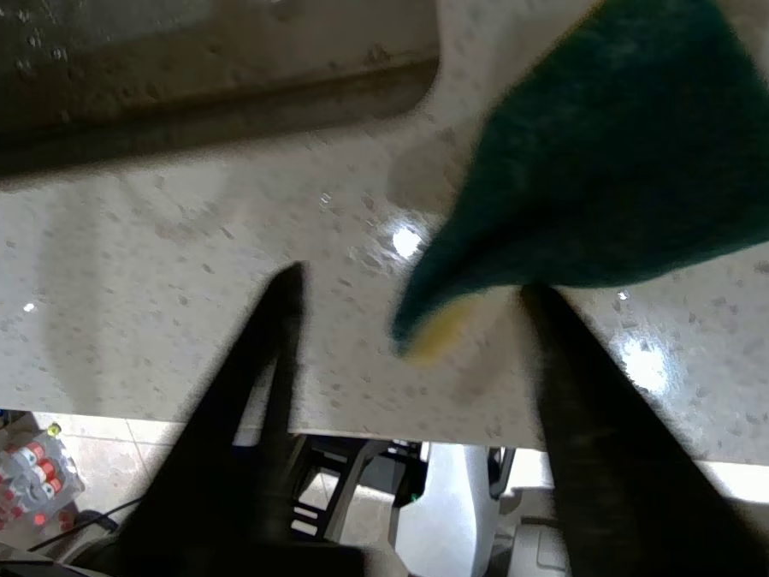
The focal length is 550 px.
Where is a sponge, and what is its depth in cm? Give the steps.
Pixel: (704, 195)
Endpoints: (537, 64), (611, 285)
Size in the image = sqrt((611 - 537)**2 + (285 - 64)**2) = 233 px
Actual size ~ 5.6 cm
Distance from the camera = focal length * actual size / size in the image = 550 * 5.6 / 233 = 13.2 cm
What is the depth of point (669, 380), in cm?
14.9
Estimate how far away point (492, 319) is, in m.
0.157
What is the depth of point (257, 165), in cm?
16.3
